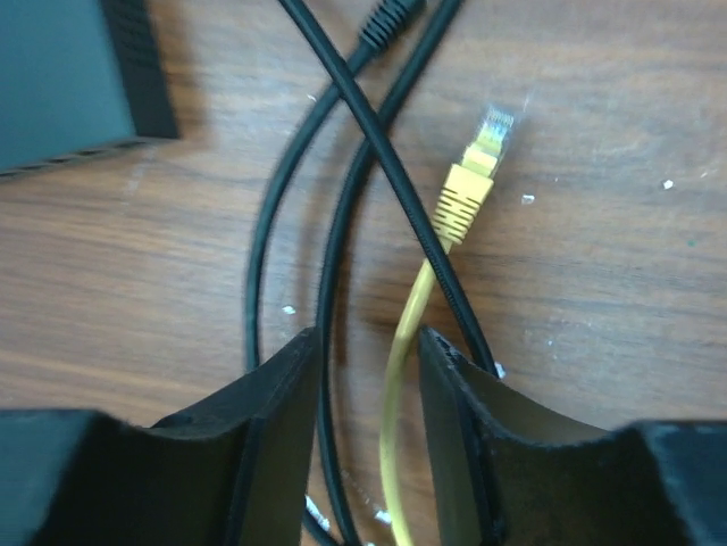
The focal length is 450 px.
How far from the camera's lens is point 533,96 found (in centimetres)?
13.9

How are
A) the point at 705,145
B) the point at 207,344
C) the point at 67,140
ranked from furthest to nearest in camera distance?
1. the point at 207,344
2. the point at 67,140
3. the point at 705,145

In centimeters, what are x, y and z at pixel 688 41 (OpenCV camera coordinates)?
(9.0, -6.8, 12.6)

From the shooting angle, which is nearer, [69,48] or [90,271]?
[69,48]

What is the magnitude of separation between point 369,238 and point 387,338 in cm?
3.9

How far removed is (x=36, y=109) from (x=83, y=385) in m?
0.128

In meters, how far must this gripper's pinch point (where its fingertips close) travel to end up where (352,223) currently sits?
0.041

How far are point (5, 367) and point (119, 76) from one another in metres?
0.174

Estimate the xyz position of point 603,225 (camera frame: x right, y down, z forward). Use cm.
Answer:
(7.4, -1.7, 14.3)

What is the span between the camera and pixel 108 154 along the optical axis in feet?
0.587

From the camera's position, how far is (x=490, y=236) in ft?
0.499

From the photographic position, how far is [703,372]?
0.478 feet

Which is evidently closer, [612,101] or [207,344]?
[612,101]

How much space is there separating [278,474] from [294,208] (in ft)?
0.344

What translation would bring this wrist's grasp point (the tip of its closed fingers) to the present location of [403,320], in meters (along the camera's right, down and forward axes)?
(0.012, -0.004, 0.007)

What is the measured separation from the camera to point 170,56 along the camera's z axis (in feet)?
0.538

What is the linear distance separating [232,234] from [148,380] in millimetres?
85

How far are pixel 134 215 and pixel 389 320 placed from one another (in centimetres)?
11.4

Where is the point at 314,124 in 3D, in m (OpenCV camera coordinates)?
(-0.019, -0.052, 0.149)

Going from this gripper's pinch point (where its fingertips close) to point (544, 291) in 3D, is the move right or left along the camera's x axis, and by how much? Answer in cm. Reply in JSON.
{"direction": "right", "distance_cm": 6.0}

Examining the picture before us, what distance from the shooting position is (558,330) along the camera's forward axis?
154 millimetres

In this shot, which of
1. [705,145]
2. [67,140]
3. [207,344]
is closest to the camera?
[705,145]

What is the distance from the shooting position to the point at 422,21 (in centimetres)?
14.1

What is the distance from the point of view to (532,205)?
0.481 ft

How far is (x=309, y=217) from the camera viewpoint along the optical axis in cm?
16.6

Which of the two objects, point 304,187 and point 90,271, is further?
point 90,271

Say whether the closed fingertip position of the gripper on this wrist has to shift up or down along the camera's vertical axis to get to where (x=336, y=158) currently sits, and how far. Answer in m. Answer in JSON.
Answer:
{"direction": "up", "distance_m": 0.061}
